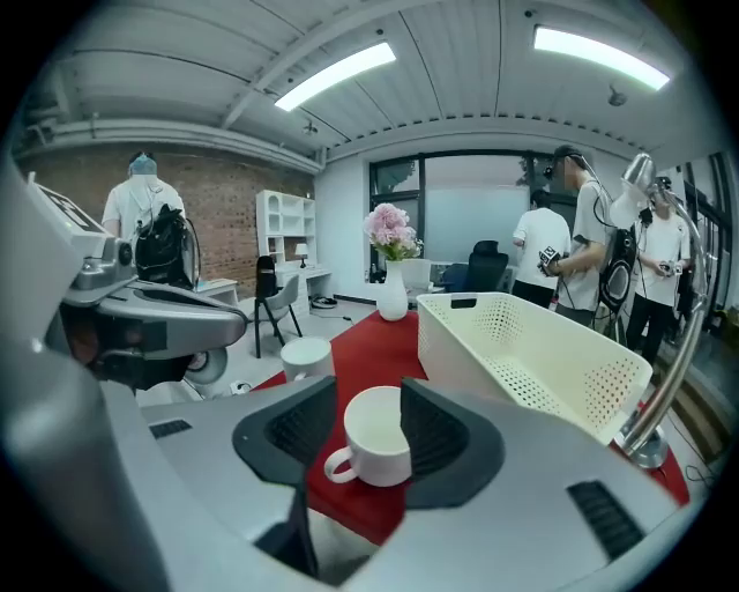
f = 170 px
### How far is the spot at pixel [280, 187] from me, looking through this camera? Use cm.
247.5 cm

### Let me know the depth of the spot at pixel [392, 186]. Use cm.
275.7 cm

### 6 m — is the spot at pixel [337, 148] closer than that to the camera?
yes

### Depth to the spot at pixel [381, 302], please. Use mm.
588 mm

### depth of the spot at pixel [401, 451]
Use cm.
11.4 cm

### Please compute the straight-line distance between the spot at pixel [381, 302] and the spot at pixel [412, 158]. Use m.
2.979 m

